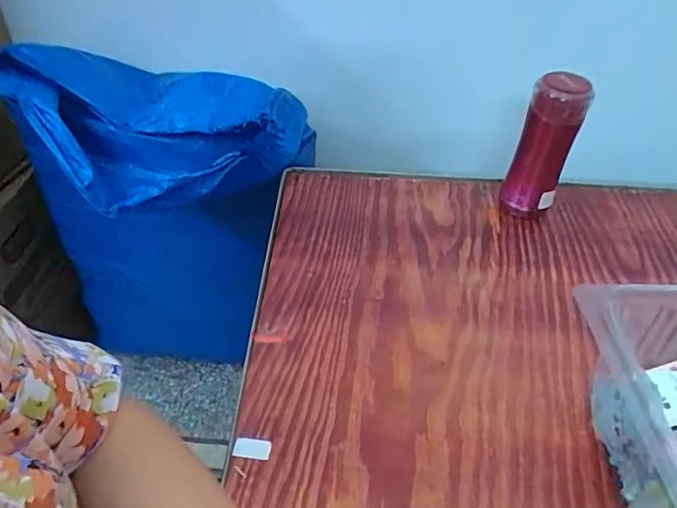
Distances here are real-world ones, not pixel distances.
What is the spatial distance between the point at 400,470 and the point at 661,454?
0.20 m

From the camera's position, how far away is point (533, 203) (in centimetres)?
68.6

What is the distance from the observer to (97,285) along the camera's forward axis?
1010 mm

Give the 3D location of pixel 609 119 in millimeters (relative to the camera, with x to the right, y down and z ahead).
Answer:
(458, -227, 837)

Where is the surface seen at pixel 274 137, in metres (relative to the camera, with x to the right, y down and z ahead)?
(-0.092, -0.166, 0.707)

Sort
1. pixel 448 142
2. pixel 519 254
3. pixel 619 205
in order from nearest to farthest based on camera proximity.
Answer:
pixel 519 254
pixel 619 205
pixel 448 142

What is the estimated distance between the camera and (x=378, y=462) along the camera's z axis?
1.433ft

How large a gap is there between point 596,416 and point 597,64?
0.49 m

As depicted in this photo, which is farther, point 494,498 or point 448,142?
point 448,142

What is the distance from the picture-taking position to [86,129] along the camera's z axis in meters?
0.76

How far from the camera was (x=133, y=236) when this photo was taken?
0.89 m

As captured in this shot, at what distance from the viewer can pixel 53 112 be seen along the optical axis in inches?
27.98

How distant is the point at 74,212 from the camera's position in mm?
898

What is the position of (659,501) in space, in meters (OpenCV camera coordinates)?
(0.232, 0.179, 0.358)

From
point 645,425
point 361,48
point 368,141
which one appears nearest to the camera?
point 645,425

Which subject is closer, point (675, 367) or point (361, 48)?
point (675, 367)

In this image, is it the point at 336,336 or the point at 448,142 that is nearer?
the point at 336,336

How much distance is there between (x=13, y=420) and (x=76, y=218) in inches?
29.16

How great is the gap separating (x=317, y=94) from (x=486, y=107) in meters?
0.44

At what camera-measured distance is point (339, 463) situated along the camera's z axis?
0.44 meters

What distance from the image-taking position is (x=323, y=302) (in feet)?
1.87

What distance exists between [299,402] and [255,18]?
84.2 cm

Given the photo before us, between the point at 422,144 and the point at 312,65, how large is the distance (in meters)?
0.29
